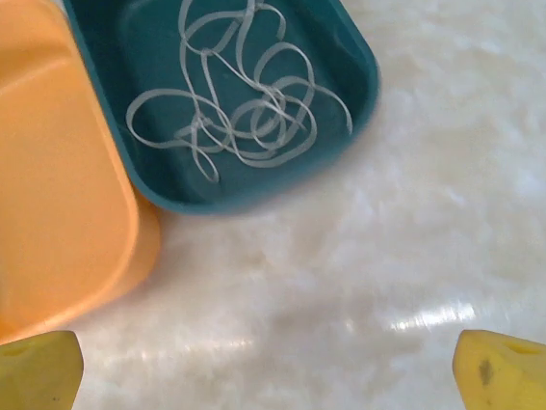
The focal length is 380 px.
(1) Suppose the image is cut in two down the middle and only the left piece is saved. Is the part of the dark teal tray at pixel (123, 12) in the saved piece?
(a) yes
(b) no
Solution: a
(2) If I flick the dark teal tray at pixel (123, 12) sideways toward whichever left-or-right border of the image is closest, does it go left or right?
(a) left
(b) right
Solution: a
(3) When the orange tray at pixel (59, 236) is dragged toward the photo's centre, which side of it leads, left or right?
(a) right
(b) left
Solution: a
